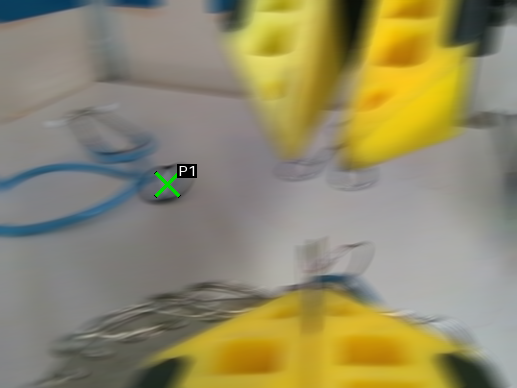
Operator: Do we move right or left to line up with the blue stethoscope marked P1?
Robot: left
